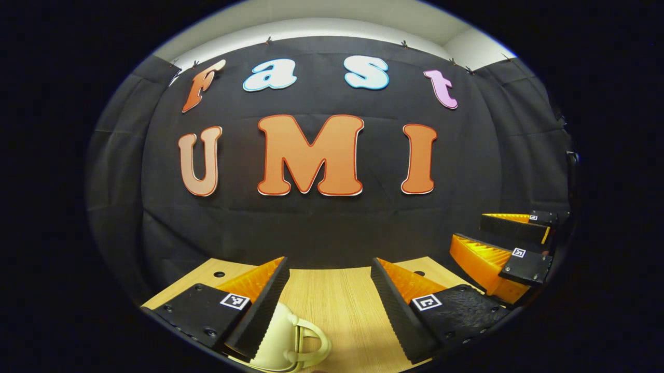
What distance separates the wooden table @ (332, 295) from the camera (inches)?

19.8 inches

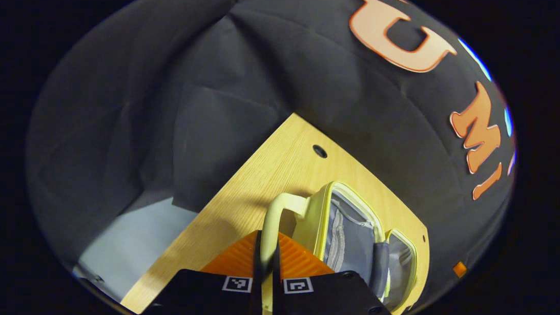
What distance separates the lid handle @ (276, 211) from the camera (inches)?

5.9 inches

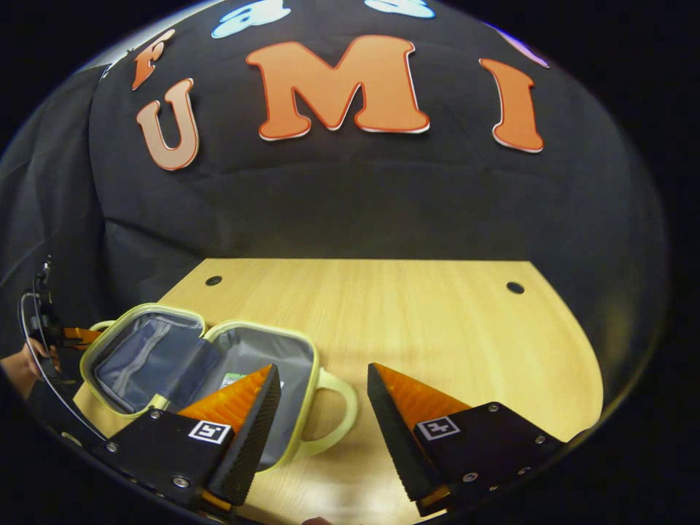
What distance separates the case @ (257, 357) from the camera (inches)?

14.1 inches

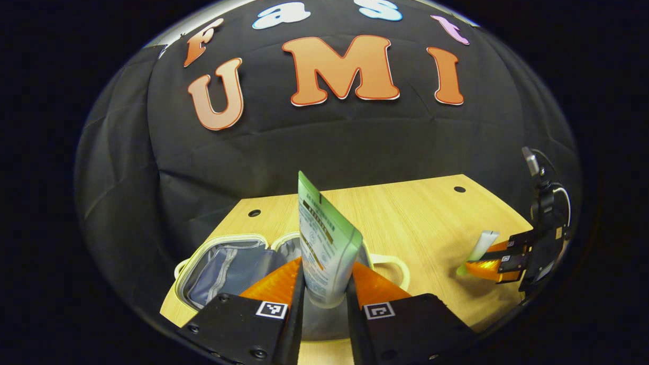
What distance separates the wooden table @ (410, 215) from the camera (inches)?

19.6 inches

